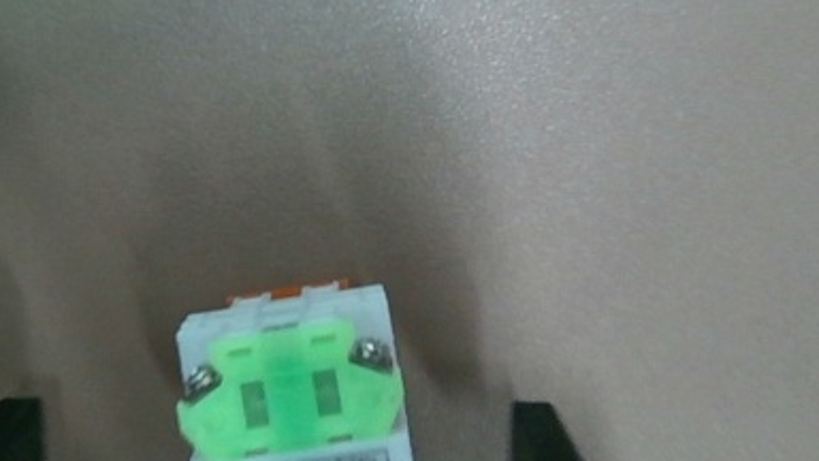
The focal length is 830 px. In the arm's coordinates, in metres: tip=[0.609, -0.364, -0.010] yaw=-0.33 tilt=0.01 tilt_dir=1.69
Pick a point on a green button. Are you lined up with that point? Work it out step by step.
Green button: pixel (288, 432)
Where the gripper would land: (278, 422)
Gap right in the image ≈ 0.004 m
Gap up in the image ≈ 0.013 m
Image right, in the arm's axes = (cos(yaw), sin(yaw)) = (cos(-0.33), sin(-0.33)) = (0.946, -0.324)
Image up, in the arm's axes = (-sin(yaw), cos(yaw)) = (0.324, 0.946)
Move = gap right × image right + gap up × image up = 0.004 × (0.946, -0.324) + 0.013 × (0.324, 0.946) = (0.008, 0.011) m
New position = tip + move = (0.609, -0.364) + (0.008, 0.011) = (0.617, -0.353) m
Distance to move = √(0.008² + 0.011²) = 0.014 m
Lined up (within 0.02 m)? 0.014 < 0.02, so yes
